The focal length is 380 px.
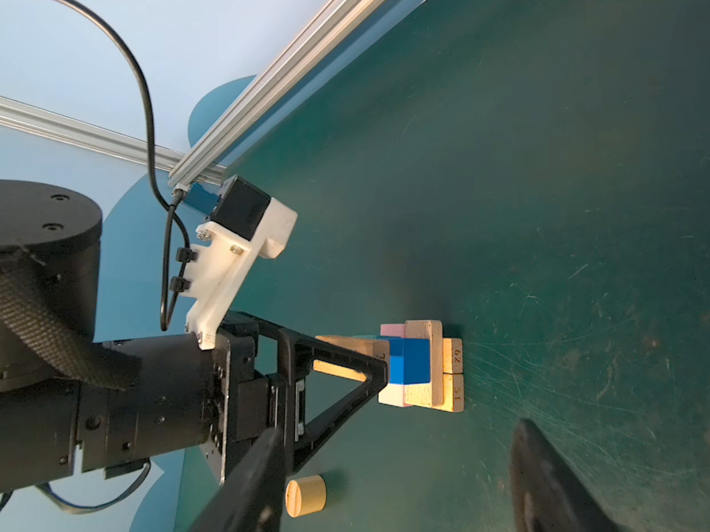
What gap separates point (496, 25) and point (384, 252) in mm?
225

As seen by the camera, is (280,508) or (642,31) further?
(642,31)

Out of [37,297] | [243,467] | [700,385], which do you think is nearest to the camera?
[243,467]

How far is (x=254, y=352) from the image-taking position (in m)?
0.211

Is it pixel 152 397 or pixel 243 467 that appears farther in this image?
pixel 152 397

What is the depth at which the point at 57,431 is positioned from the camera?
0.180 meters

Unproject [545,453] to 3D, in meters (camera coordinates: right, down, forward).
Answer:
(0.041, 0.037, 0.082)

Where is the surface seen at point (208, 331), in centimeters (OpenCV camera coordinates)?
(-7.5, 3.0, 21.1)

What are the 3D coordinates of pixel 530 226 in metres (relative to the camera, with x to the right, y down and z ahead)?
(0.129, -0.028, 0.272)

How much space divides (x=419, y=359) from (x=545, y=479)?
216 millimetres

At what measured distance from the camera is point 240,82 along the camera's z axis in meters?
0.586

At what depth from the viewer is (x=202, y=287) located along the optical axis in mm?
230

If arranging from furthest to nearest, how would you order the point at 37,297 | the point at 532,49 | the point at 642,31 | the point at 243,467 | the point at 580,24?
the point at 532,49
the point at 580,24
the point at 642,31
the point at 37,297
the point at 243,467

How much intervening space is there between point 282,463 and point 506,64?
0.325 meters

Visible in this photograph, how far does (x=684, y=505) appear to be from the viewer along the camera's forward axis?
19.1 centimetres

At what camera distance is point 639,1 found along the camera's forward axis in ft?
0.742

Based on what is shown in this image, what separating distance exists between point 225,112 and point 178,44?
105 mm

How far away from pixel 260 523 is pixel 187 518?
2.425 feet

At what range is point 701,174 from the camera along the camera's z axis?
195 millimetres

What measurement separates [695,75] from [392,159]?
0.856 ft

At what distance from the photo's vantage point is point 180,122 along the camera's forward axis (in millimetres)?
708

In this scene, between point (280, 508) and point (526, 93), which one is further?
point (526, 93)

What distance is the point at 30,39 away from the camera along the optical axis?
0.544 metres
